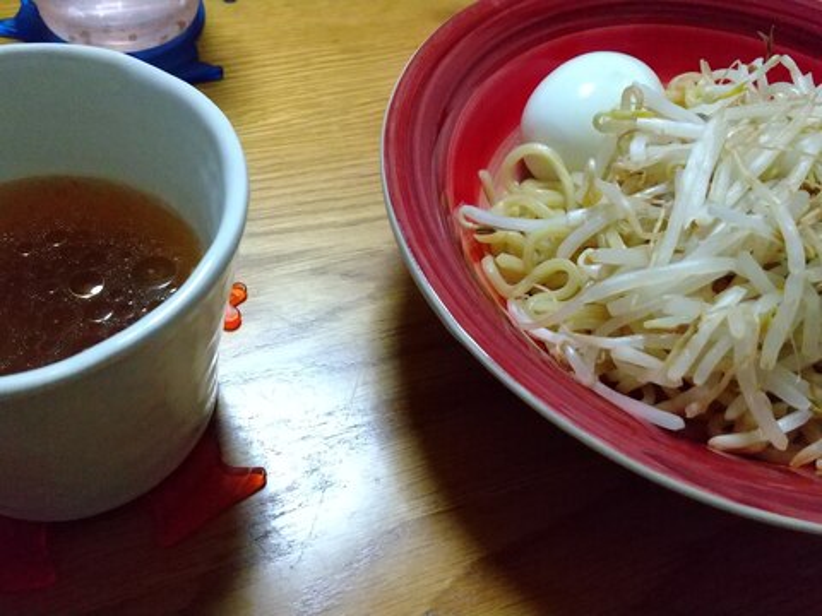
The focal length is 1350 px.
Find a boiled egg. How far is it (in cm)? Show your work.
Pixel: (579, 105)
Edge pixels: (526, 161), (629, 55)
Span in pixels = √((629 - 526)² + (161 - 55)²) = 148 px
Real span ≈ 4.8 cm
Distance from the camera = focal length × real span / span in pixels = 1350 × 4.8 / 148 = 43.8 cm
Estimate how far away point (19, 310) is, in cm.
34.0
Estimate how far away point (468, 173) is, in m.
0.434
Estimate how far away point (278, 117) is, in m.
0.463
